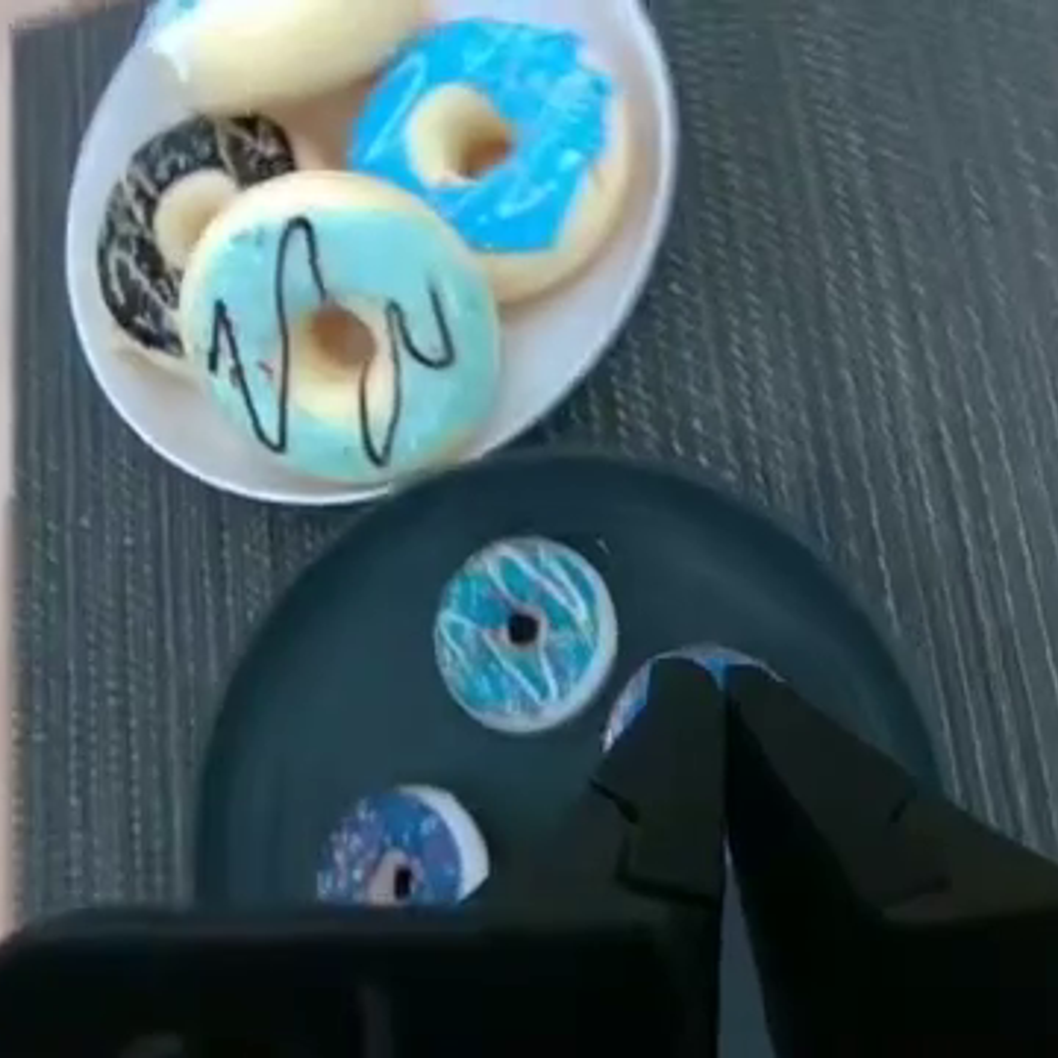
To grasp the blue-iced donut seen at (527, 615), the gripper must open about 47 mm.
The scene depth at the white plate seen at (559, 327) is 270 mm.
The distance separating the white plate seen at (559, 327) and the bright blue donut seen at (509, 60) is roughly 75 mm.
